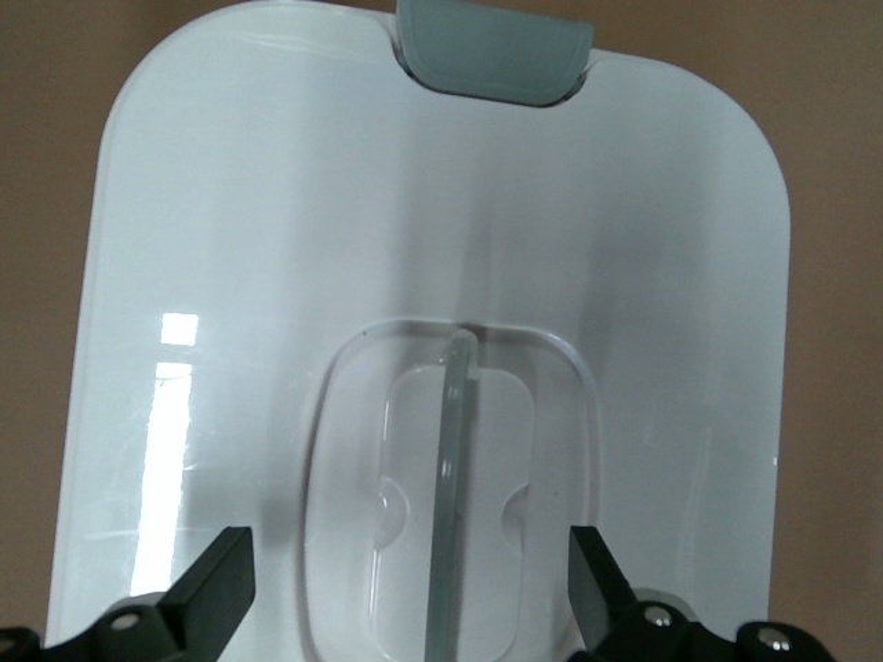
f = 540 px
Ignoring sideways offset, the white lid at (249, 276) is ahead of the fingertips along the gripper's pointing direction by 1.7 centimeters.
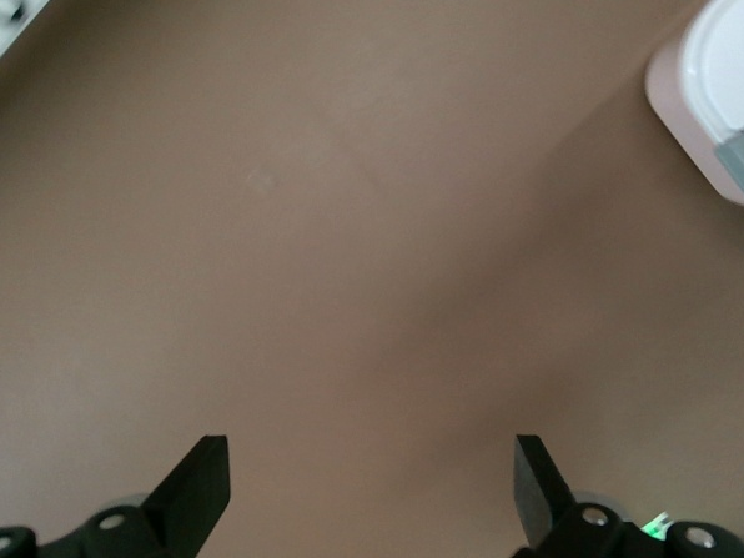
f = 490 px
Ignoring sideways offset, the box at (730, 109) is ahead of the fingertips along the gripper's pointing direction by 20.7 centimeters.
